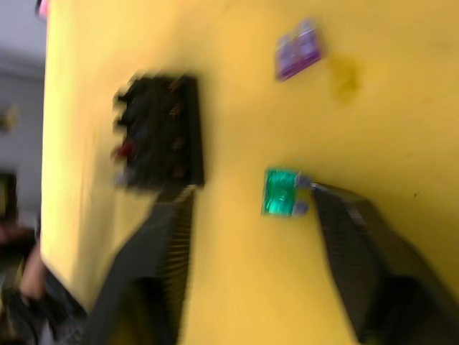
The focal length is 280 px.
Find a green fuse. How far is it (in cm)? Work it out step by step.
Location: (282, 201)
Opposite edges: (284, 216), (289, 170)
Size in the image = sqrt((289 - 284)**2 + (216 - 170)**2) = 46 px
Real size ~ 1.7 cm
Depth = focal length * real size / size in the image = 280 * 1.7 / 46 = 10.3 cm
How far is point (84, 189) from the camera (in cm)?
31.9
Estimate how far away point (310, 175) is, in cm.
10.1
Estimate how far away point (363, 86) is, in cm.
9.0
